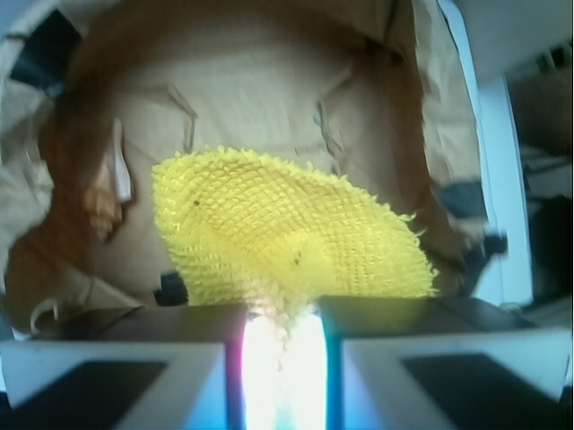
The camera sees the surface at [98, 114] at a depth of 20.8 cm.
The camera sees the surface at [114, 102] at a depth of 21.0 cm.
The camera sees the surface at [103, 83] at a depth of 20.7 cm.
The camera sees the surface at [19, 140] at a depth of 12.1 cm.
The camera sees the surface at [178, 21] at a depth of 19.7 cm.
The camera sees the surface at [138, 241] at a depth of 22.0 cm.
